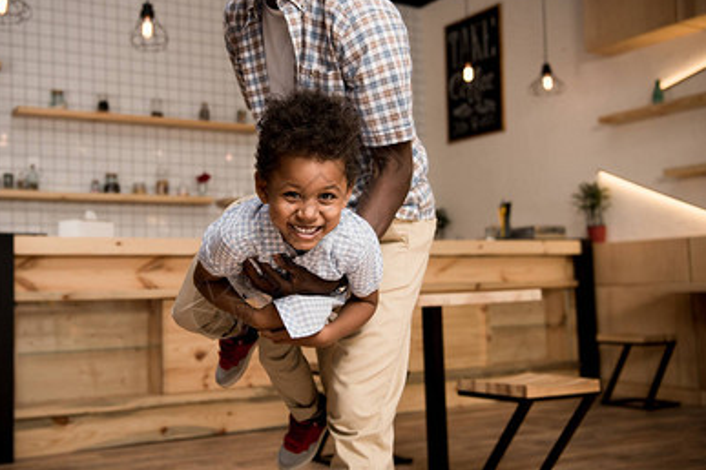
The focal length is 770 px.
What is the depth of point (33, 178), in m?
5.377
